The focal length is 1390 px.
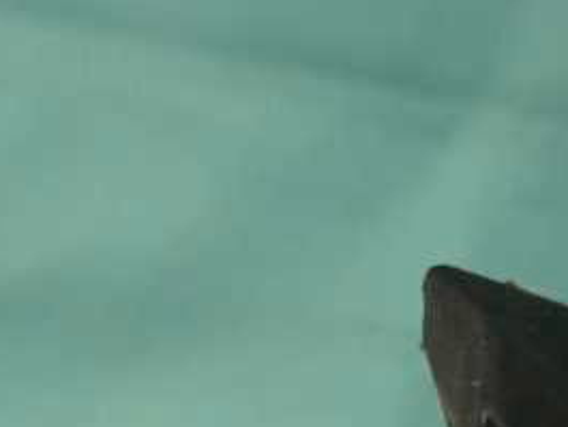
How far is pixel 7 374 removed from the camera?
452mm

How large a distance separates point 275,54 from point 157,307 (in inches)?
3.59

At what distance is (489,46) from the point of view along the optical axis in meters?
0.416

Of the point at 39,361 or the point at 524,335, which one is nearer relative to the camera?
the point at 524,335

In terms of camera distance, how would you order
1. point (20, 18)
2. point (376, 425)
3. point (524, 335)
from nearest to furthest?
point (524, 335) < point (20, 18) < point (376, 425)

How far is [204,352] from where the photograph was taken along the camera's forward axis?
1.481 ft

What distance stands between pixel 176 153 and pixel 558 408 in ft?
1.021

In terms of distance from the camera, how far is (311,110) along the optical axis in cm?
42.2

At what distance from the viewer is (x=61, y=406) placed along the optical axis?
45.7cm

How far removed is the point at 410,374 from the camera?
45.6 centimetres

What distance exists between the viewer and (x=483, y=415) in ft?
0.475

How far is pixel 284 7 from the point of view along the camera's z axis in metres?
0.410

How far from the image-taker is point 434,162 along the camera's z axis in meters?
0.429

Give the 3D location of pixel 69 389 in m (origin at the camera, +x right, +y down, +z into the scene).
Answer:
(-0.071, 0.058, 0.455)

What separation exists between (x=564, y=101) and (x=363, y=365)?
0.347 feet

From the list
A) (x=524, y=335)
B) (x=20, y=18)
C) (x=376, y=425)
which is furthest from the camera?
(x=376, y=425)

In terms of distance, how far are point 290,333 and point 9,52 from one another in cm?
12.6

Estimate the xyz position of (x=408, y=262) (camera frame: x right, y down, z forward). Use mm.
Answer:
(39, 16, 442)

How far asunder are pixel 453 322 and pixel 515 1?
273 millimetres

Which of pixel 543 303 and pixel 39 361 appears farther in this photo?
pixel 39 361

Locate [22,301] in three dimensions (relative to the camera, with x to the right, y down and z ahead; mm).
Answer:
(-84, 28, 443)

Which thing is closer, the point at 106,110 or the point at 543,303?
the point at 543,303

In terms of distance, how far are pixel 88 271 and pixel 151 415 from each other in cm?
5.5
